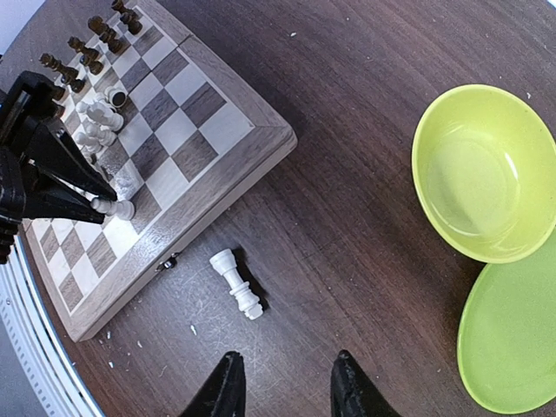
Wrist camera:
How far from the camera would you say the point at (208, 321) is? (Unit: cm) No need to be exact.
approx. 22 cm
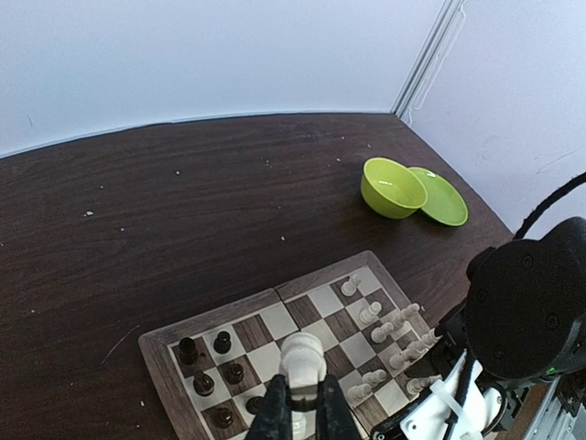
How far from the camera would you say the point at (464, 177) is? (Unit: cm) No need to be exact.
approx. 73 cm
